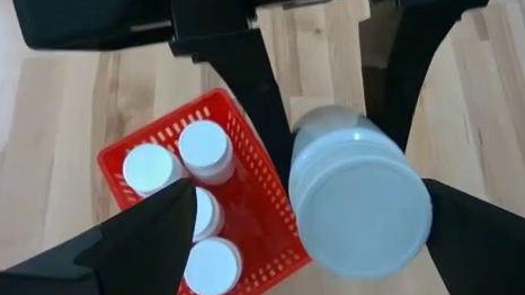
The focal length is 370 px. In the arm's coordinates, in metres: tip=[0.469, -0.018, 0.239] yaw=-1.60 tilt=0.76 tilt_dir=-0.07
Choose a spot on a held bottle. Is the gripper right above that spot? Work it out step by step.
Held bottle: pixel (361, 207)
Where the gripper would land: (308, 194)
Gap right in the picture ~ 0.012 m
Gap up in the picture ~ -0.007 m
Picture right, in the arm's axes = (cos(yaw), sin(yaw)) = (cos(-1.60), sin(-1.60)) = (-0.029, -1.000)
Picture up, in the arm's axes = (-sin(yaw), cos(yaw)) = (1.000, -0.029)
Move = gap right * picture right + gap up * picture up = 0.012 * (-0.029, -1.000) + (-0.007) * (1.000, -0.029) = (-0.007, -0.012) m
New position = tip + move = (0.469, -0.018) + (-0.007, -0.012) = (0.462, -0.030) m
Length of the move = sqrt((-0.007)**2 + (-0.012)**2) = 0.014 m
Lined up (within 0.02 m)? 0.014 < 0.02, so yes
